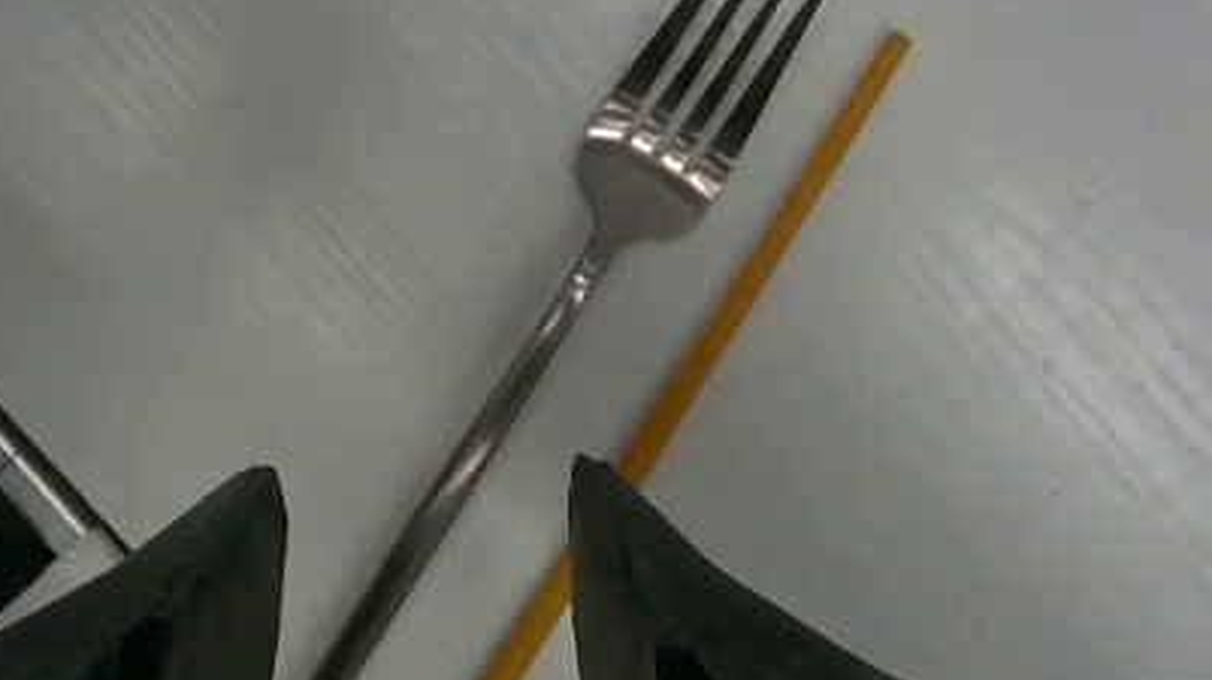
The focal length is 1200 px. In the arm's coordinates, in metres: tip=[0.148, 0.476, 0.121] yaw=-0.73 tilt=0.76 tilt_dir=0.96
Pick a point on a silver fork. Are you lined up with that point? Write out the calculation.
Silver fork: pixel (660, 152)
Going straight down, the gripper lands at: (500, 376)
Gap right in the picture ~ 0.031 m
Gap up in the picture ~ 0.044 m
Picture right, in the arm's axes = (cos(yaw), sin(yaw)) = (cos(-0.73), sin(-0.73)) = (0.745, -0.667)
Picture up, in the arm's axes = (-sin(yaw), cos(yaw)) = (0.667, 0.745)
Move = gap right * picture right + gap up * picture up = 0.031 * (0.745, -0.667) + 0.044 * (0.667, 0.745) = (0.052, 0.012) m
Goal = tip + move = (0.148, 0.476) + (0.052, 0.012) = (0.200, 0.488) m
Length of the move = sqrt(0.052**2 + 0.012**2) = 0.053 m
Lined up (within 0.02 m)? 0.053 >= 0.02, so no
